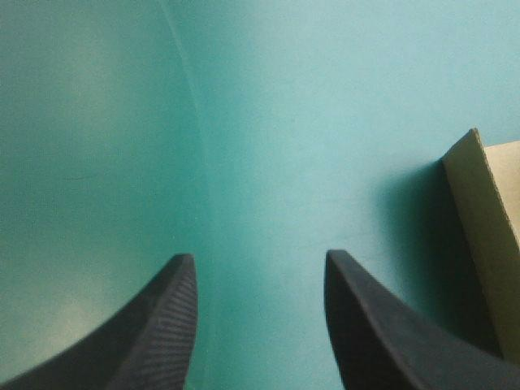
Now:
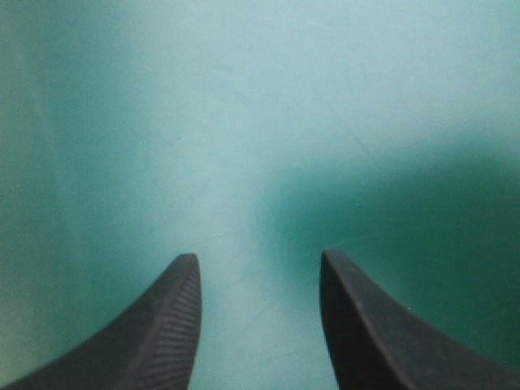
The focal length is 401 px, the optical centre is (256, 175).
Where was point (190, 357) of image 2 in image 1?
on the gripper
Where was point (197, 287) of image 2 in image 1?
on the gripper
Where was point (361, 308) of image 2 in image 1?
on the gripper
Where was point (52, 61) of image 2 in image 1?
[199, 56]
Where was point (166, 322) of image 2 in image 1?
on the gripper
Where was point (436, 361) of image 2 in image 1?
on the gripper
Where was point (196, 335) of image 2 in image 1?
on the gripper
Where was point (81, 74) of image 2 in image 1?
[218, 66]
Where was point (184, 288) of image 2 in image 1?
on the gripper
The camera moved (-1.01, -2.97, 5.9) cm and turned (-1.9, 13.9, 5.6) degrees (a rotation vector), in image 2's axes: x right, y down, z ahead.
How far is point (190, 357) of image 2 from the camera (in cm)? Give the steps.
Match in image 1: it moves with the camera, so can't triangulate
Depth by eye ≈ 10.5 cm
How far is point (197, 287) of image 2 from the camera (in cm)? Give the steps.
Match in image 1: it moves with the camera, so can't triangulate
Depth by eye ≈ 11.1 cm
